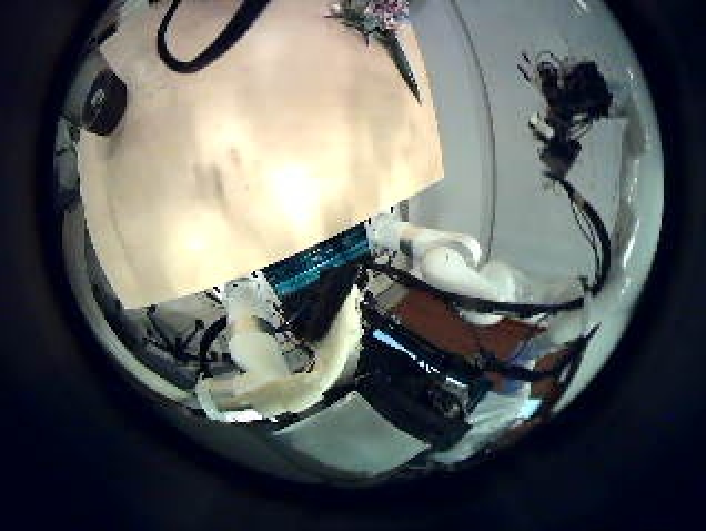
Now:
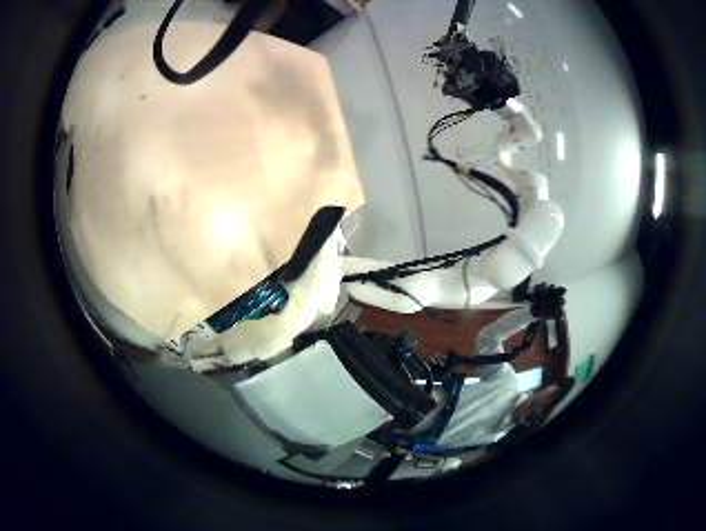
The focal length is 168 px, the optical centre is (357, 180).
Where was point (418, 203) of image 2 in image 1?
[494, 189]
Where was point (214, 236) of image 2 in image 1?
[292, 181]
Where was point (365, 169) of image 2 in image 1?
[442, 145]
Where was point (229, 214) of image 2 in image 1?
[312, 161]
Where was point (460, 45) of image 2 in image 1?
moved
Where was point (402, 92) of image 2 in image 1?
[487, 64]
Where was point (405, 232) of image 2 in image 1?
[474, 218]
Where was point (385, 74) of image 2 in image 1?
[467, 44]
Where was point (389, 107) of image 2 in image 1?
[473, 79]
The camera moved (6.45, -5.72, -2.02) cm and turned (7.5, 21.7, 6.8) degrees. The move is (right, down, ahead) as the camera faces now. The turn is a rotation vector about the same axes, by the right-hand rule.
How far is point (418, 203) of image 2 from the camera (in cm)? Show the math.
Same point in image 1: (494, 189)
Lens distortion: too large to triangulate
Depth ~ 116.0 cm
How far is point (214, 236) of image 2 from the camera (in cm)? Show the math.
Same point in image 1: (292, 181)
Lens distortion: too large to triangulate
Depth ~ 28.5 cm
